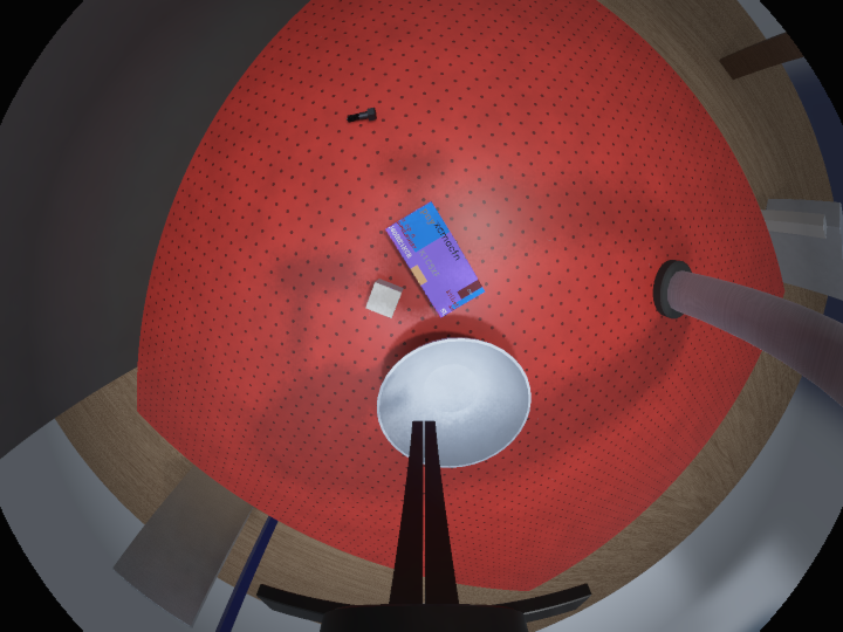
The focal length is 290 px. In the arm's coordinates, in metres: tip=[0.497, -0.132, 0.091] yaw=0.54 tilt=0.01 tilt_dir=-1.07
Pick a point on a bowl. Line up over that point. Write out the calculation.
Bowl: at (456, 398)
Where the gripper would land: (423, 348)
Offset right in the picture ≈ 0.042 m
Offset up in the picture ≈ -0.085 m
Picture right, in the arm's axes = (cos(yaw), sin(yaw)) = (cos(0.54), sin(0.54)) = (0.858, 0.514)
Picture up, in the arm's axes = (-sin(yaw), cos(yaw)) = (-0.514, 0.858)
Move = offset right × picture right + offset up × picture up = 0.042 × (0.858, 0.514) + (-0.085) × (-0.514, 0.858) = (0.080, -0.051) m
New position = tip + move = (0.497, -0.132) + (0.080, -0.051) = (0.577, -0.183) m
Distance to move = √(0.080² + (-0.051)²) = 0.095 m
Already lined up (within 0.02 m)? 0.095 ≥ 0.02, so no
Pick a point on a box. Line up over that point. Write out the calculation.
Box: at (436, 259)
Where the gripper would land: (423, 348)
Offset right in the picture ≈ 0.014 m
Offset up in the picture ≈ 0.094 m
Picture right, in the arm's axes = (cos(yaw), sin(yaw)) = (cos(0.54), sin(0.54)) = (0.858, 0.514)
Picture up, in the arm's axes = (-sin(yaw), cos(yaw)) = (-0.514, 0.858)
Move = offset right × picture right + offset up × picture up = 0.014 × (0.858, 0.514) + 0.094 × (-0.514, 0.858) = (-0.036, 0.088) m
New position = tip + move = (0.497, -0.132) + (-0.036, 0.088) = (0.461, -0.044) m
Distance to move = √((-0.036)² + 0.088²) = 0.095 m
Already lined up (within 0.02 m)? 0.095 ≥ 0.02, so no
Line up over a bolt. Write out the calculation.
Bolt: at (363, 115)
Where the gripper would land: (423, 348)
Offset right in the picture ≈ -0.066 m
Offset up in the picture ≈ 0.267 m
Picture right, in the arm's axes = (cos(yaw), sin(yaw)) = (cos(0.54), sin(0.54)) = (0.858, 0.514)
Picture up, in the arm's axes = (-sin(yaw), cos(yaw)) = (-0.514, 0.858)
Move = offset right × picture right + offset up × picture up = -0.066 × (0.858, 0.514) + 0.267 × (-0.514, 0.858) = (-0.194, 0.195) m
New position = tip + move = (0.497, -0.132) + (-0.194, 0.195) = (0.303, 0.063) m
Distance to move = √((-0.194)² + 0.195²) = 0.275 m
Already lined up (within 0.02 m)? 0.275 ≥ 0.02, so no
